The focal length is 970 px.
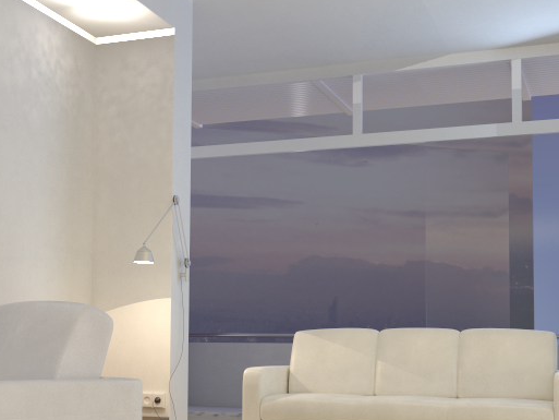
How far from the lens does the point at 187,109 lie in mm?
7962

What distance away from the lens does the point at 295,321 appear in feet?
48.2

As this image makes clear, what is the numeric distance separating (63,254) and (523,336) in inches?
135

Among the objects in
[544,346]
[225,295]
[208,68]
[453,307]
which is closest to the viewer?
[544,346]

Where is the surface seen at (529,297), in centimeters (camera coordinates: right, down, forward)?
(232, 82, 916)

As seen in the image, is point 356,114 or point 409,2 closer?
point 409,2

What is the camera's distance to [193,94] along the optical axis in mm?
10750

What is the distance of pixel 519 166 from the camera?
369 inches

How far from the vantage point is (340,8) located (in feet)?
27.5

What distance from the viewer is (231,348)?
1118 cm

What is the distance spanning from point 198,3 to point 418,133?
8.80 feet

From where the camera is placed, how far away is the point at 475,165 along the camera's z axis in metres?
9.50

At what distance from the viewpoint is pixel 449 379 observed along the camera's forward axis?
6.72 meters

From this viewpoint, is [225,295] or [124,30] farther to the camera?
[225,295]

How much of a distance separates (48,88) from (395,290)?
29.9 feet

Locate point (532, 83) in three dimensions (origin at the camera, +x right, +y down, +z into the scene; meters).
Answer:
(2.63, -1.30, 10.42)

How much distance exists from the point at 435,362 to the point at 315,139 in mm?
3765

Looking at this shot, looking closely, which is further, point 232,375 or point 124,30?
point 232,375

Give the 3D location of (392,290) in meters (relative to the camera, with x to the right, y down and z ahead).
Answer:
(1.78, 1.28, 15.35)

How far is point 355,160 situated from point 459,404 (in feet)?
31.1

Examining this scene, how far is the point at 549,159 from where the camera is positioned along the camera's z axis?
9.28 m

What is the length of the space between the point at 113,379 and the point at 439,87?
25.8 feet

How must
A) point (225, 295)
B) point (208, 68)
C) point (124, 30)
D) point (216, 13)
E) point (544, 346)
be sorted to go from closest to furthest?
point (544, 346) < point (124, 30) < point (216, 13) < point (208, 68) < point (225, 295)
